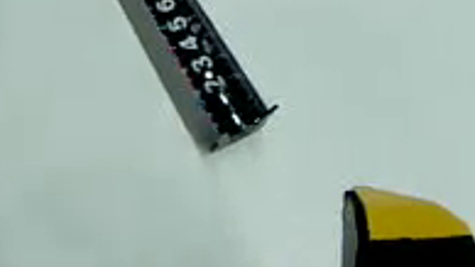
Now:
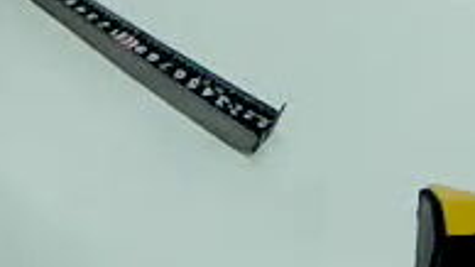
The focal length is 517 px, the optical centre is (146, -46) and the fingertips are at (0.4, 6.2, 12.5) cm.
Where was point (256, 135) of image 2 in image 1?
[221, 132]
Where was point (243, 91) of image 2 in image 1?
[234, 60]
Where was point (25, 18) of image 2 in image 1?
out of view
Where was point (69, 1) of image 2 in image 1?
out of view
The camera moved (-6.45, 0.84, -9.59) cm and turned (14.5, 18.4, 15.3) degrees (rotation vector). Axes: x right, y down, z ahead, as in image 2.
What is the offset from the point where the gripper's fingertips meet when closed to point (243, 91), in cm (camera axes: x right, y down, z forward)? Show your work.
In image 1: (234, 60)
Lens distortion: small
Corrected for the turn = (234, 60) rotated by (-14.5, -18.4, -15.3) degrees = (113, 197)
Disparity in x = 113 - 243 = -130 px
Pixels from centre = 113 - 146 = -33 px
Depth = (focal length × move right - pixels from centre × move ahead) / disparity = (517 × (-6.45) - (-33) × (-9.59)) / (-130) = (-3334.65 - 316.47) / (-130) = -3651.12 / (-130) = 28.1 cm
Right of the camera ≈ 5.5 cm
Down from the camera ≈ 7.7 cm
From the fingertips = (right, down, depth) - fingertips = (5.5, 7.7, 28.1) - (0.4, 6.2, 12.5) = (5.1, 1.5, 15.6) cm
Is that point where the fingertips would close? no
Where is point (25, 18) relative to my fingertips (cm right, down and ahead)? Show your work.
In image 1: out of view, so can't triangulate
Depth ≈ 32.9 cm
Right of the camera ≈ -7.9 cm
Down from the camera ≈ 4.1 cm
From the fingertips = (right, down, depth) - fingertips = (-7.9, 4.1, 32.9) - (0.4, 6.2, 12.5) = (-8.3, -2.1, 20.4) cm
Is that point where the fingertips would close? no
